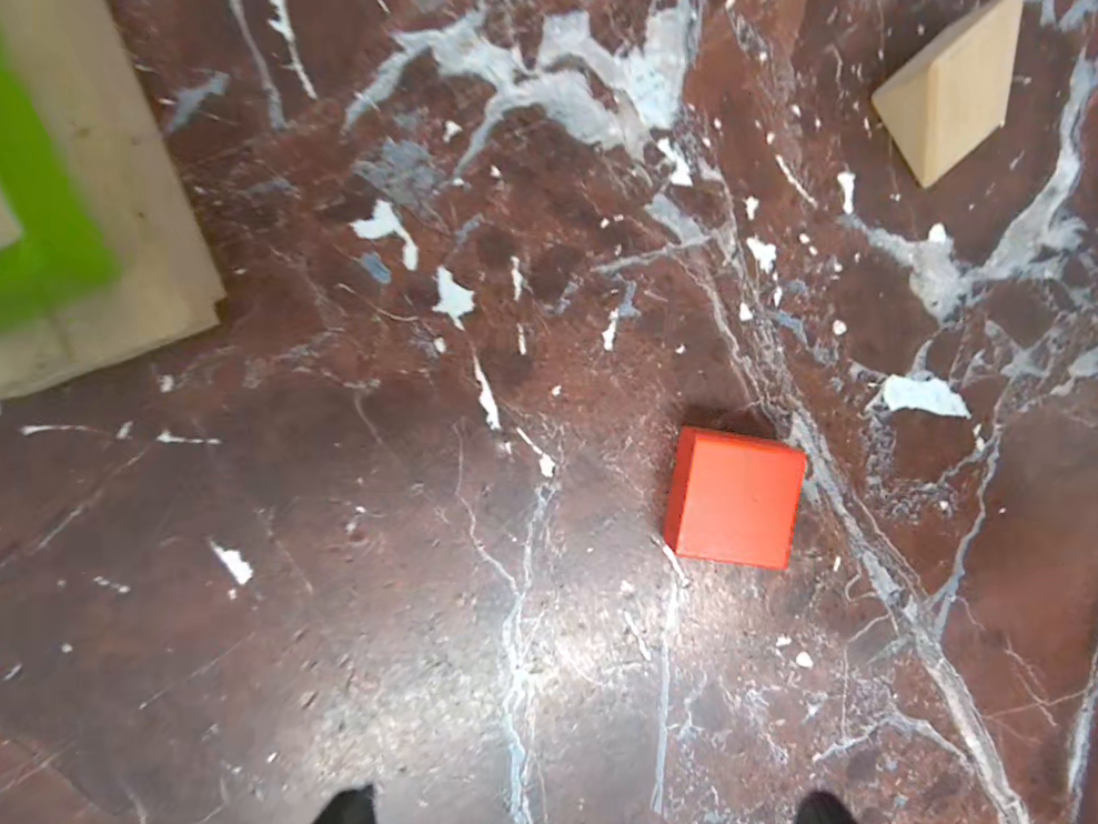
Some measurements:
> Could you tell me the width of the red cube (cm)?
3.3 cm
